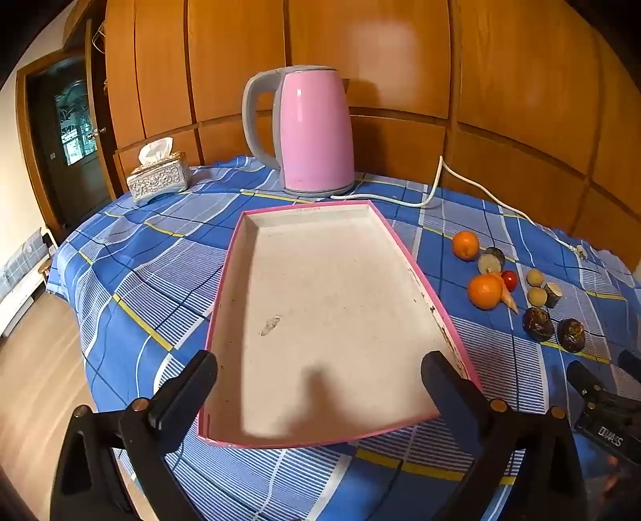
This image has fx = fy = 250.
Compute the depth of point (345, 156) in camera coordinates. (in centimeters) 39.0cm
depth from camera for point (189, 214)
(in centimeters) 42.6cm
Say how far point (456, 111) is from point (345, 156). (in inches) 10.9in
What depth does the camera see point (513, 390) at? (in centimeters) 14.6cm
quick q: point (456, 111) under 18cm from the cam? no
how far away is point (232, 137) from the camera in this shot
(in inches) 24.7in
